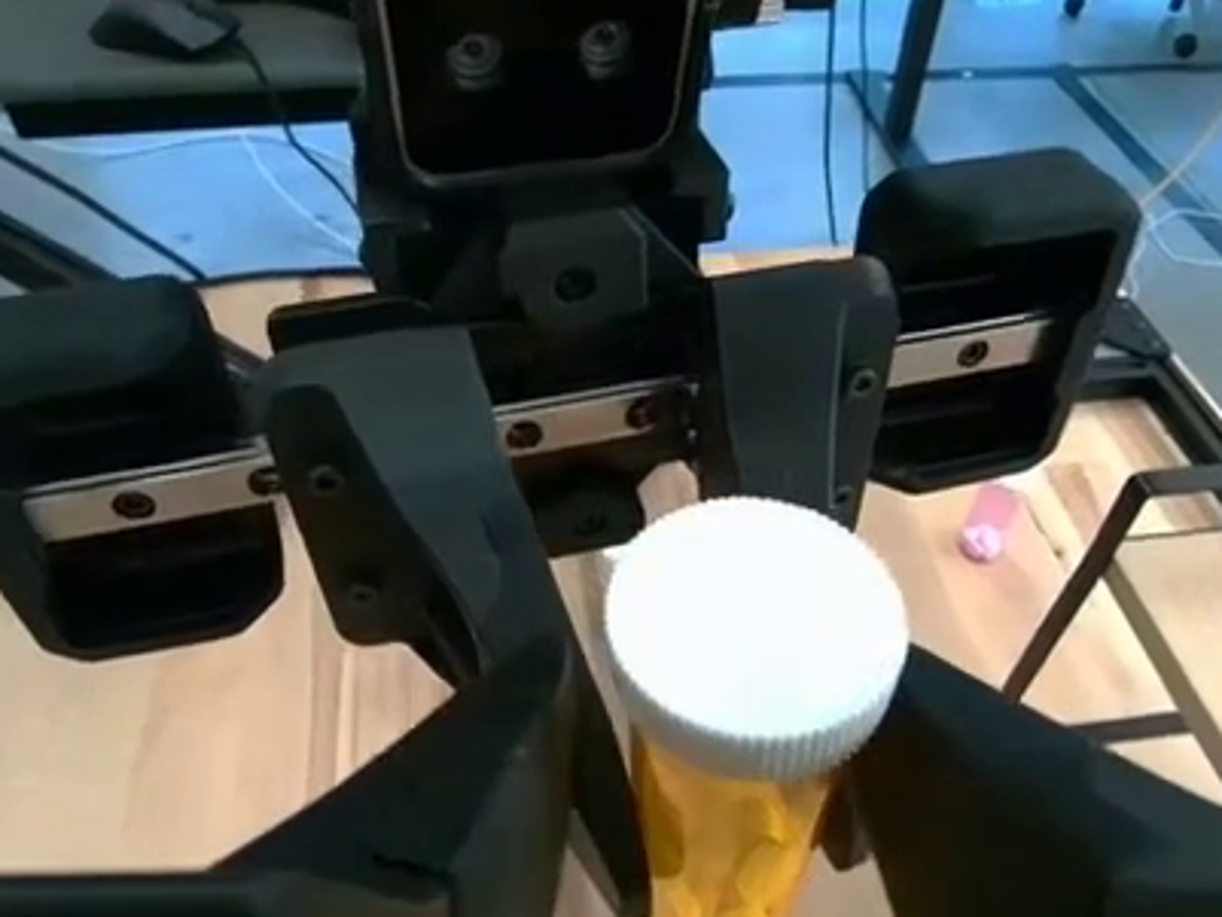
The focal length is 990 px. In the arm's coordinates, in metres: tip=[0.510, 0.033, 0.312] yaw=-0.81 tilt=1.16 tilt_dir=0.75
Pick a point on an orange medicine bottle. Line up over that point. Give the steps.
Orange medicine bottle: at (754, 613)
Going straight down, the gripper lands at: (723, 662)
Offset right in the picture ≈ 0.000 m
Offset up in the picture ≈ -0.011 m (measured parallel to the ground, though from here the point appears above the landing spot)
Picture right, in the arm's axes = (cos(yaw), sin(yaw)) = (cos(-0.81), sin(-0.81)) = (0.689, -0.724)
Picture up, in the arm's axes = (-sin(yaw), cos(yaw)) = (0.724, 0.689)
Move = offset right × picture right + offset up × picture up = 0.000 × (0.689, -0.724) + (-0.011) × (0.724, 0.689) = (-0.008, -0.008) m
Goal = tip + move = (0.510, 0.033) + (-0.008, -0.008) = (0.502, 0.025) m
Length of the move = √((-0.008)² + (-0.008)²) = 0.011 m
Lined up already (within 0.02 m)? 0.011 < 0.02, so yes
